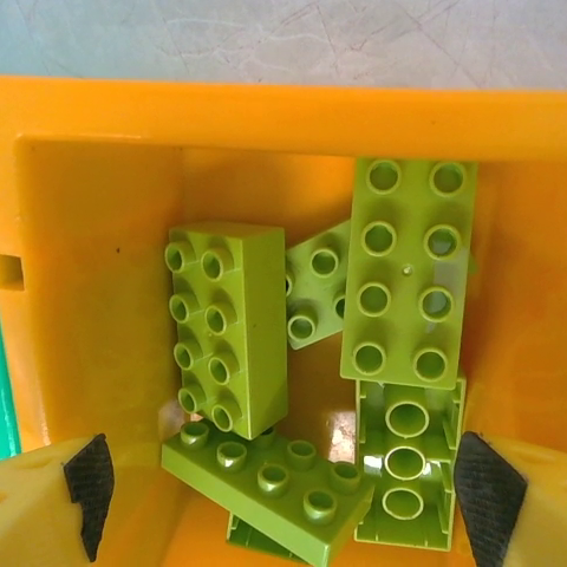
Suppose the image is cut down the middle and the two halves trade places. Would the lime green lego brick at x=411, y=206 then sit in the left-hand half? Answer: yes
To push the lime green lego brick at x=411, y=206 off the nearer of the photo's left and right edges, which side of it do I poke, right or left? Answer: left
